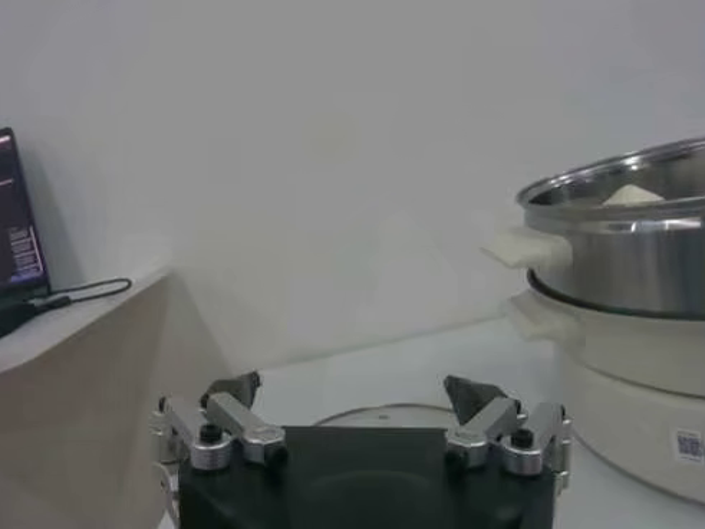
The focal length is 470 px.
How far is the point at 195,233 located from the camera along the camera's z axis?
716 mm

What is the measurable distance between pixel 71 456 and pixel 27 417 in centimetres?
10.1

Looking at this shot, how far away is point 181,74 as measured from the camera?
666mm

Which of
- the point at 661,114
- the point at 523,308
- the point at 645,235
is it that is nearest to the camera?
the point at 645,235

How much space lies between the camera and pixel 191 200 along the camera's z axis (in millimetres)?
705

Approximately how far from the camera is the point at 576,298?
1.184 feet

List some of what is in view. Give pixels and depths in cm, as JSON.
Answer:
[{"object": "steamer", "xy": [678, 272], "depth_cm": 29.2}]

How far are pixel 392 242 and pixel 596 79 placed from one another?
0.352 m

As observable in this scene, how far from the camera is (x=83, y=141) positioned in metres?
0.692

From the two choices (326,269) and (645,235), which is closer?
(645,235)

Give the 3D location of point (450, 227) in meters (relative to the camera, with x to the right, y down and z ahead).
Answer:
(0.142, -0.054, 0.700)

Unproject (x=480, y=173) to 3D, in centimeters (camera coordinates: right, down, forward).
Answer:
(18.2, -13.0, 68.2)

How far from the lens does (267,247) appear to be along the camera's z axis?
717 mm

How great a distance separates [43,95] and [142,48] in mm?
171

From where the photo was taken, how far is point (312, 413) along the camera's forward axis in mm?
592

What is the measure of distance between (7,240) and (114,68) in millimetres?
306

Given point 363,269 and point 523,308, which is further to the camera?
point 363,269

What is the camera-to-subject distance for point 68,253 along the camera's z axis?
730 mm
